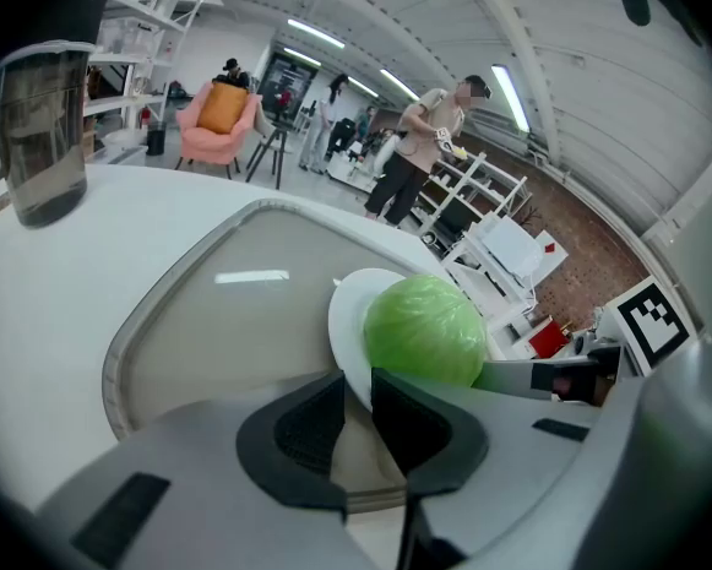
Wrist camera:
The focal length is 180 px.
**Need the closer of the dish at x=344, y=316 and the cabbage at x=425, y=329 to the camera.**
the cabbage

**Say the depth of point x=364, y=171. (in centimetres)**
304.5 cm

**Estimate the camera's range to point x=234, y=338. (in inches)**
3.8 in

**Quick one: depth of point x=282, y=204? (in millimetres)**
207 mm

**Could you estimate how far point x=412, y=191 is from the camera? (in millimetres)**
1498 mm

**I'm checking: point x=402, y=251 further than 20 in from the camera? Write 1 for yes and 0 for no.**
0

